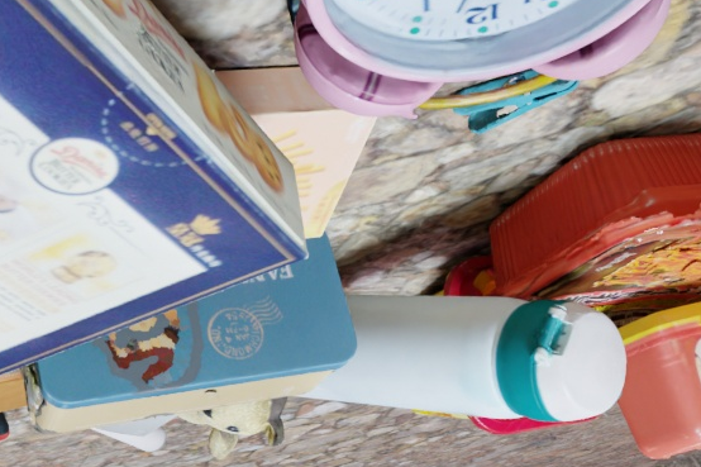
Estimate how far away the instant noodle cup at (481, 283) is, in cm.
79.3
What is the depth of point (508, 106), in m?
0.51
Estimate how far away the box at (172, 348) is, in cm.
61.4
